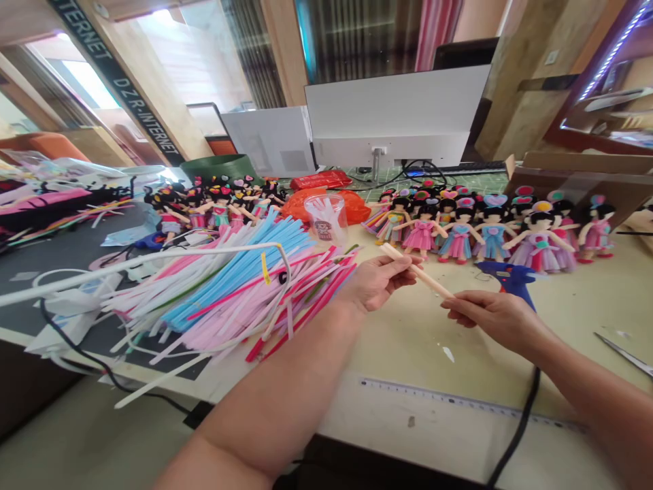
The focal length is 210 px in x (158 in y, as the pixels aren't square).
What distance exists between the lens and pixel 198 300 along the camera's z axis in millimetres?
319

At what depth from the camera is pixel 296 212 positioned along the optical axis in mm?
570

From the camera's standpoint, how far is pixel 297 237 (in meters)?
0.45

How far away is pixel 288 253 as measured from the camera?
42.1 cm

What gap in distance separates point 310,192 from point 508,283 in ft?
1.84

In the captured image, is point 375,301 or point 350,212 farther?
point 350,212

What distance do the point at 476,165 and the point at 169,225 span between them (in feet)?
3.70

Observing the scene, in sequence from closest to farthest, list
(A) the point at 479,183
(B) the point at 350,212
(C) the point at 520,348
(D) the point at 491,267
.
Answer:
1. (C) the point at 520,348
2. (D) the point at 491,267
3. (B) the point at 350,212
4. (A) the point at 479,183

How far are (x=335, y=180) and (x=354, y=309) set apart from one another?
0.72 m

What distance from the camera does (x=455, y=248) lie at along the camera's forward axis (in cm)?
40.5

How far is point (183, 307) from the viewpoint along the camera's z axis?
31.5cm

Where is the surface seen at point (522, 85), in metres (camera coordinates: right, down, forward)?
(1.343, -1.450, 1.377)

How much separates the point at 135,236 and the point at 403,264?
809 millimetres

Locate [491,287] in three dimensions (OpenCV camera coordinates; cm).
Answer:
(28.9, 9.9, 35.4)

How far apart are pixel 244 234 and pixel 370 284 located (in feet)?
1.08

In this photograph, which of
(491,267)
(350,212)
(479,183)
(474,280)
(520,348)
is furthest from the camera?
(479,183)

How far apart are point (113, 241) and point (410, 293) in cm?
85.8

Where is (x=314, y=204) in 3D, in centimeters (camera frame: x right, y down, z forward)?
(-2.4, -11.8, 47.7)

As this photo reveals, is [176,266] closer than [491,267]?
No

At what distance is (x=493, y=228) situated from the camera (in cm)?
38.1

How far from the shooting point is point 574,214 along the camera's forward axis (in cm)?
37.4

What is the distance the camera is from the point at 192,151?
3.30 m

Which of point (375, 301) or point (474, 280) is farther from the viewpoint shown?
point (474, 280)
